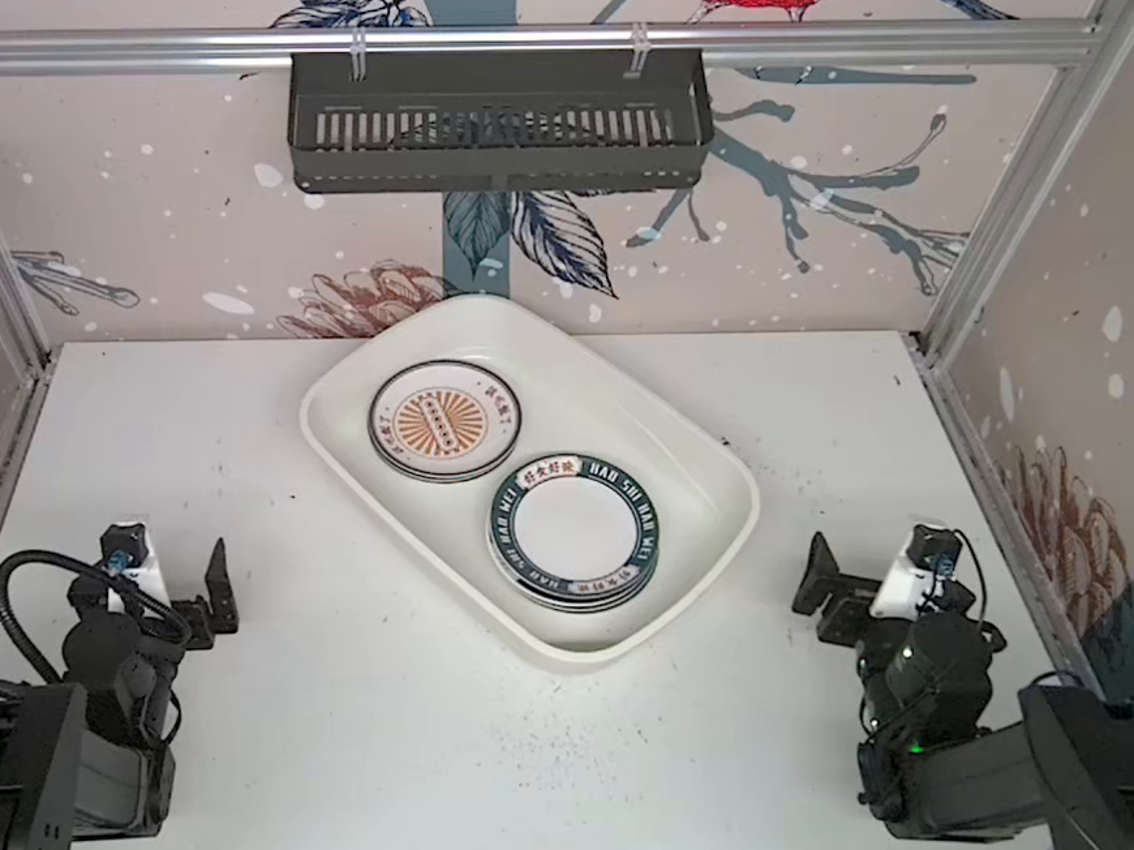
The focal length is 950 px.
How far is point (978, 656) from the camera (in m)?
0.698
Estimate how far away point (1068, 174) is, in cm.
102.9
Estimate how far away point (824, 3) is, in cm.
94.1
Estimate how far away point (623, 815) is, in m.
0.859
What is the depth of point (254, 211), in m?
1.121
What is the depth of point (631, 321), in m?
1.250
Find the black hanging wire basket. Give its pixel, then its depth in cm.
(361, 121), 95.7 cm
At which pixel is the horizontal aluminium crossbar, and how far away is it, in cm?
(286, 54), 92.0 cm
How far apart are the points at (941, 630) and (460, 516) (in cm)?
49.7
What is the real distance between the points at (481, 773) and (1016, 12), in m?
0.911
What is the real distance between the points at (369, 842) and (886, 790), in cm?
43.2
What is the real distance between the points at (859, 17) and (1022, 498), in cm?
57.8
